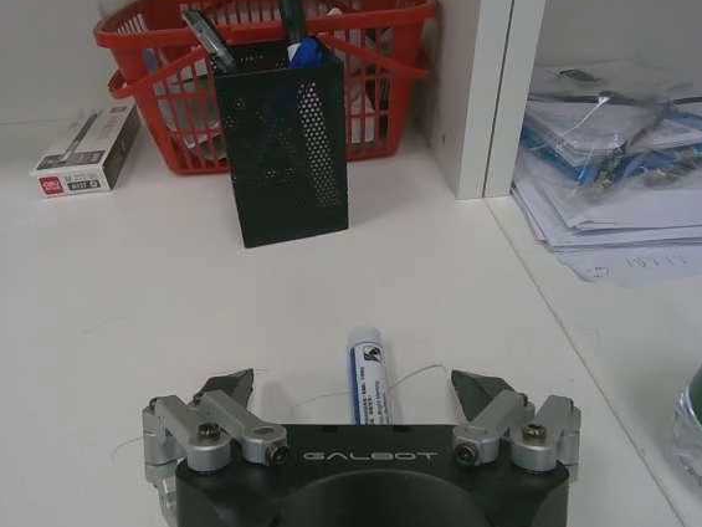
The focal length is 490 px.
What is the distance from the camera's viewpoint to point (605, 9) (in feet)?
1.69

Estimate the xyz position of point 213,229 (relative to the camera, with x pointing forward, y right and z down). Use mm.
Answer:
(335, -96, -24)

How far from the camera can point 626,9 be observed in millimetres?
517

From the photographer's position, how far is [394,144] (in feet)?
1.32

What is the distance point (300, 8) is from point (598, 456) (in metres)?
0.29

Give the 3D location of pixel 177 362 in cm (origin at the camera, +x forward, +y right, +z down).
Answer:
(24.0, -8.8, 5.0)

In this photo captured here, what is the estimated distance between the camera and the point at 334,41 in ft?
1.07

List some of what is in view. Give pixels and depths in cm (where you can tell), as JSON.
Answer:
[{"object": "red basket", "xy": [267, 32], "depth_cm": 31.5}, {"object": "blue-and-white pen", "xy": [367, 372], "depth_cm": 22.2}, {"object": "upright divider", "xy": [485, 81], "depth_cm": 30.8}, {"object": "small box", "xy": [88, 149], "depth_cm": 39.8}, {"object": "black mesh pen holder", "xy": [282, 137]}]

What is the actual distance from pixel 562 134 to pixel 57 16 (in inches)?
18.58

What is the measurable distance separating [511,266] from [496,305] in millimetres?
37

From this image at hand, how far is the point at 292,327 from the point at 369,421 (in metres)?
0.07

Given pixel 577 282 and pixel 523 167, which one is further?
pixel 523 167

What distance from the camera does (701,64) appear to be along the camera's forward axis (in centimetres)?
56.0

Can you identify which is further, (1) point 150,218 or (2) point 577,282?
(1) point 150,218

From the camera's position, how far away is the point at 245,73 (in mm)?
254

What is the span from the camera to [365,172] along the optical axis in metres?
0.39

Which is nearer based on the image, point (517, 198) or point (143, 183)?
point (517, 198)

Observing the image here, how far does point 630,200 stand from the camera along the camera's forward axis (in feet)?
1.05
